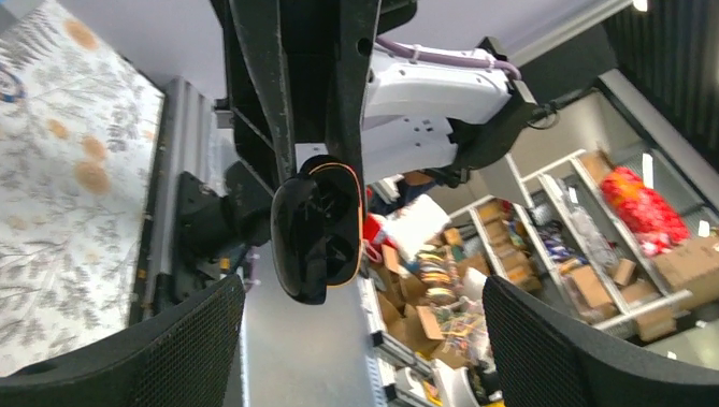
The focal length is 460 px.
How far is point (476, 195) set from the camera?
4349mm

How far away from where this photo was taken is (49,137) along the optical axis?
0.455 metres

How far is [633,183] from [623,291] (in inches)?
36.35

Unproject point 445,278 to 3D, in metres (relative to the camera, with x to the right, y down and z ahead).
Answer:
(0.663, 0.578, 3.518)

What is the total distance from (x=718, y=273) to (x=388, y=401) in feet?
11.563

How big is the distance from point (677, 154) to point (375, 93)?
4.525m

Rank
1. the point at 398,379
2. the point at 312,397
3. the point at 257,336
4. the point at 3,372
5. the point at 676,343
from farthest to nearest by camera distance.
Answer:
the point at 676,343
the point at 398,379
the point at 312,397
the point at 257,336
the point at 3,372

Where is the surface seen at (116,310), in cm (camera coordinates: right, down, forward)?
(-22.2, 9.9, 42.3)

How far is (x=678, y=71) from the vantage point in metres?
3.708

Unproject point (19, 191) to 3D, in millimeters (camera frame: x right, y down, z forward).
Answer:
(-289, -10, 398)

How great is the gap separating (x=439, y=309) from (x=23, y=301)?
3.193 meters

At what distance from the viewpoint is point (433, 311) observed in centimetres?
334.7

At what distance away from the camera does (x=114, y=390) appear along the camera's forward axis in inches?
2.76

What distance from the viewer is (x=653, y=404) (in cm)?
5.8

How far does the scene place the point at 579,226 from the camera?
3.874 metres

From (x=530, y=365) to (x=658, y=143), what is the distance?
4768 millimetres

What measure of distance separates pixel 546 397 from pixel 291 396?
0.550 metres

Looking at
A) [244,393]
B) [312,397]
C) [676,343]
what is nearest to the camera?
[244,393]

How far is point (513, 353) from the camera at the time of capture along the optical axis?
113 millimetres

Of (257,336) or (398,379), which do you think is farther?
(398,379)

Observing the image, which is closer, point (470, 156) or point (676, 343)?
point (470, 156)

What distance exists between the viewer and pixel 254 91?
9.08 inches

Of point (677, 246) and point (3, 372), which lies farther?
point (677, 246)
